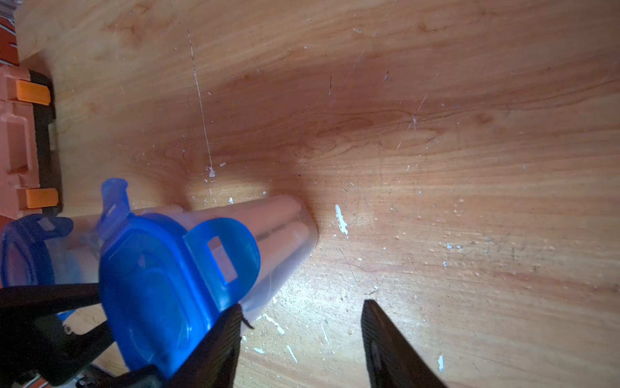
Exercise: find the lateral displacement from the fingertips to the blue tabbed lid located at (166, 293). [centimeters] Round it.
7 cm to the left to line up with the blue tabbed lid located at (166, 293).
